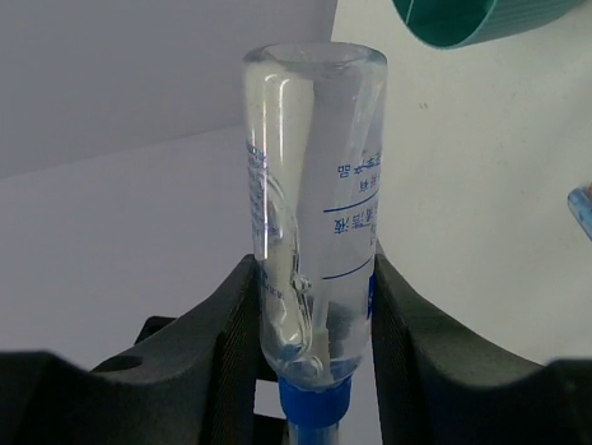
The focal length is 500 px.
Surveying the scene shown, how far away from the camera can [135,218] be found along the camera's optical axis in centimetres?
84.8

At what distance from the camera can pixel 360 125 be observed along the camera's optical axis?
0.335 feet

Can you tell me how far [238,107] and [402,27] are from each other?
0.413 metres

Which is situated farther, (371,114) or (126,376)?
(371,114)

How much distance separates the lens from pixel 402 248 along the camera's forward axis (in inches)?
28.41

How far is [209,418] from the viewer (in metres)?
0.079

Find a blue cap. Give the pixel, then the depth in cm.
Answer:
(315, 402), 14.1 cm

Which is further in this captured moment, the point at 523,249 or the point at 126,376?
the point at 523,249

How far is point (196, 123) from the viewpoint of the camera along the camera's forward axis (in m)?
0.889

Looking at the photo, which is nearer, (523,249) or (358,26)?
(523,249)

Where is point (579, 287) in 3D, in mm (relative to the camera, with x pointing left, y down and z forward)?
(-230, 53, 394)

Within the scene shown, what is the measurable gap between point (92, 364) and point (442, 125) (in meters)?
0.586

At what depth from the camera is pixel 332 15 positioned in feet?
2.454

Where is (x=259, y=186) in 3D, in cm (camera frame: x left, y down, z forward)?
(0.8, -0.8, 11.2)

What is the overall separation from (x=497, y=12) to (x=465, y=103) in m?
0.213

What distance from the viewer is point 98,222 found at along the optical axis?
33.10 inches

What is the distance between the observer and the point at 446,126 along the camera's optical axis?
51.7 centimetres
